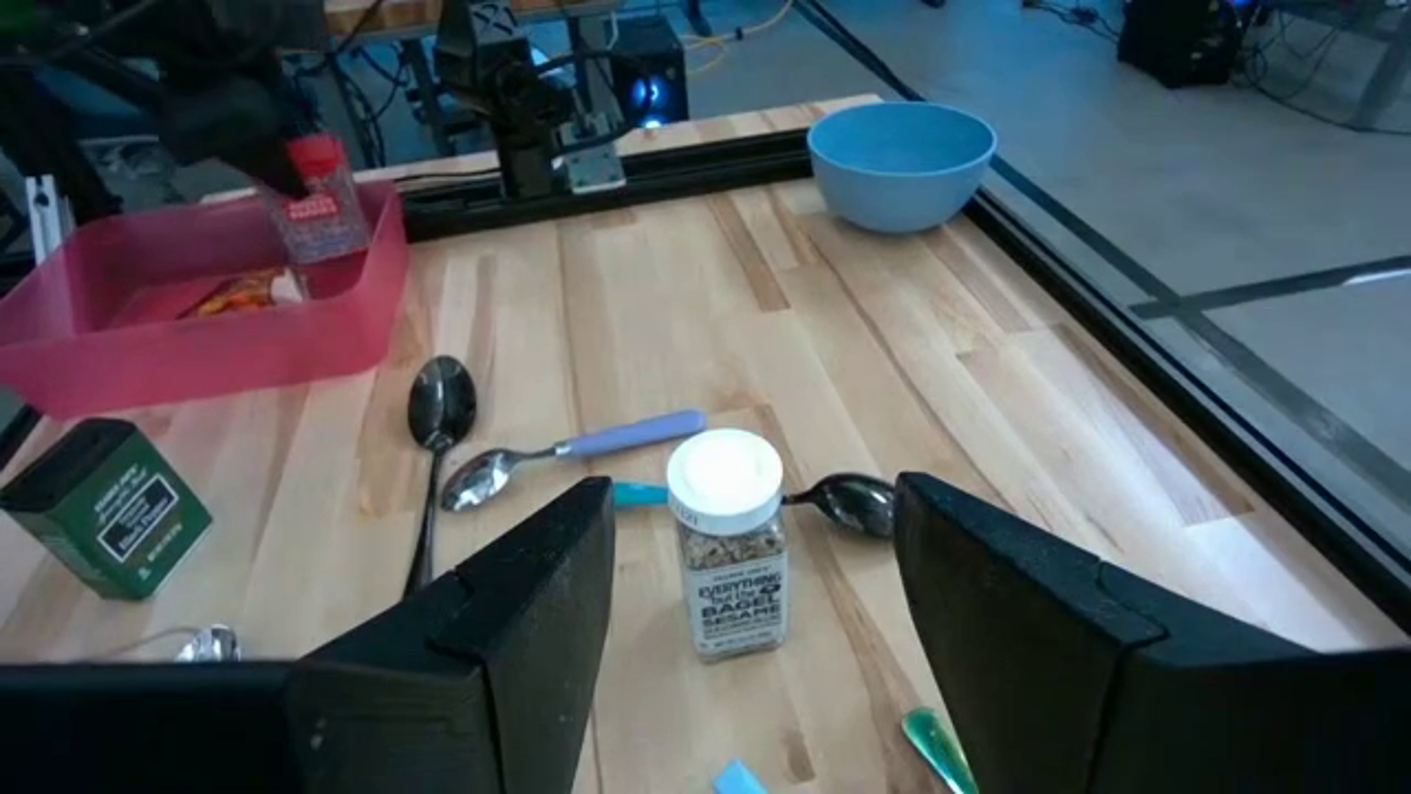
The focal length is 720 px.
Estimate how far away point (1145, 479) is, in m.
0.39
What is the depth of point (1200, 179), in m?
2.41
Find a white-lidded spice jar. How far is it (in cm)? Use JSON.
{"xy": [728, 541], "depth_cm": 27.5}
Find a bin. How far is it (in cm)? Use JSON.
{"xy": [177, 331], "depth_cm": 45.9}
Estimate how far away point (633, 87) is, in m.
2.26
